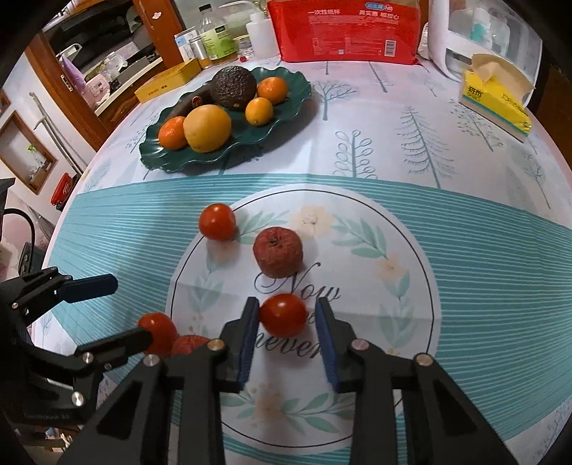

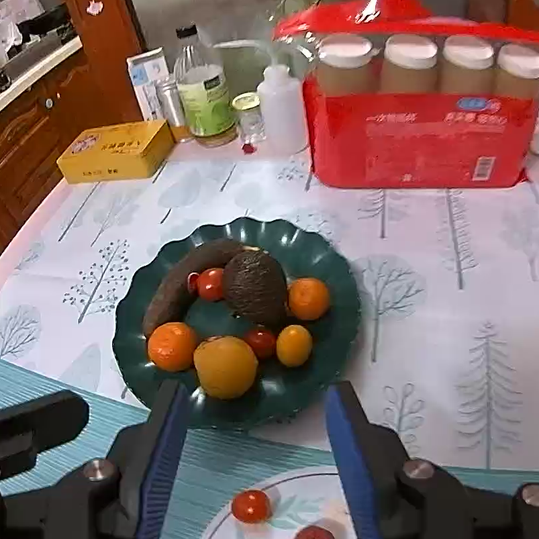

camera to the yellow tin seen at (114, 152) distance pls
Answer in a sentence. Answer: It's 583 mm away.
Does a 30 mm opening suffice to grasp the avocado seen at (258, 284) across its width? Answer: No.
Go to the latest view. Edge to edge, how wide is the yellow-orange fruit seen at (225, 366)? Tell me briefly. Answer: About 50 mm.
